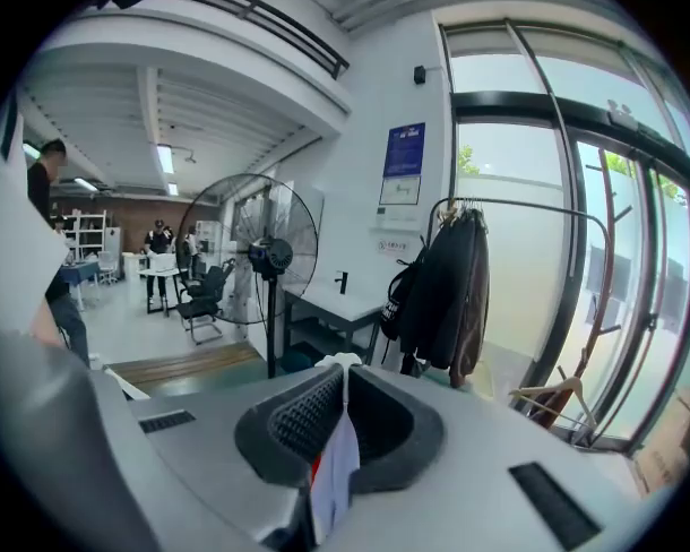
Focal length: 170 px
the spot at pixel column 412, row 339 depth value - 727 millimeters
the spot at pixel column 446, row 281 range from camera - 644 millimeters
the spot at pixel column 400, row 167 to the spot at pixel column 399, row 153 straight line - 131 millimeters
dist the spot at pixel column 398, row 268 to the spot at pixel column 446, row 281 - 514 millimeters
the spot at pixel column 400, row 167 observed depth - 1088 millimeters
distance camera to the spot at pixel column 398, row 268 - 1151 millimeters
